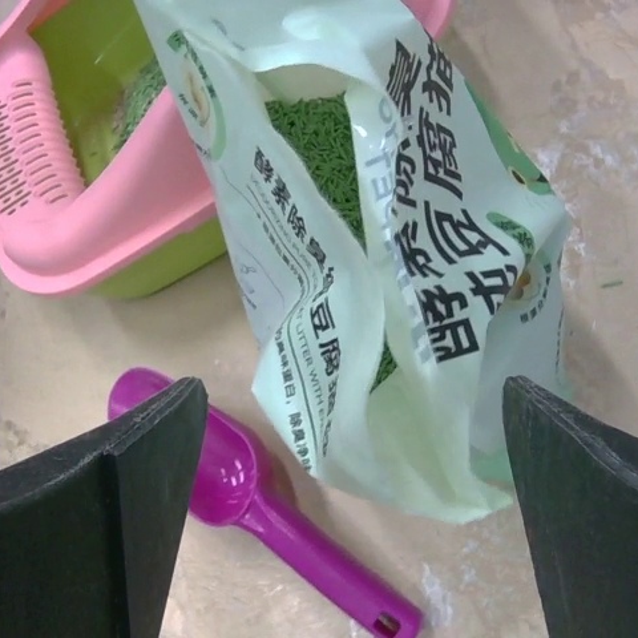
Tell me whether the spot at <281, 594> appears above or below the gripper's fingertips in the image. Below
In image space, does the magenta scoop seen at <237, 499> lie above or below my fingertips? Below
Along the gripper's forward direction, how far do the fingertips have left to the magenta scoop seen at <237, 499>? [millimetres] 47 millimetres
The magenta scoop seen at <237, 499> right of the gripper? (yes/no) No
